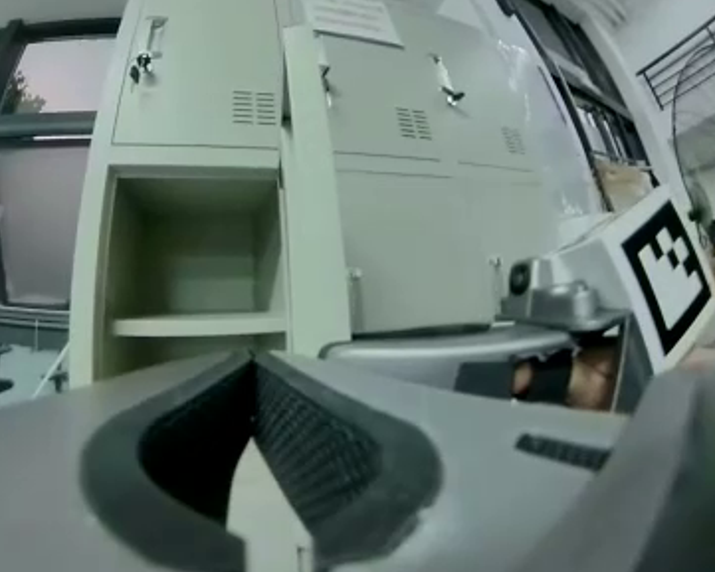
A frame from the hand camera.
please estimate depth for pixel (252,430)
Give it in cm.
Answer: It's 11.0 centimetres away.
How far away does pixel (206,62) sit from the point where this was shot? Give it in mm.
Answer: Looks like 332 millimetres.
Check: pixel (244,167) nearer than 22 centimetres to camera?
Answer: No
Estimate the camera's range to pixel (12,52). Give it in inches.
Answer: Somewhere near 19.2 inches.
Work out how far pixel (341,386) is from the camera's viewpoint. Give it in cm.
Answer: The depth is 9.0 centimetres.
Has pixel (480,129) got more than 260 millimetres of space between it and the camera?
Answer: Yes
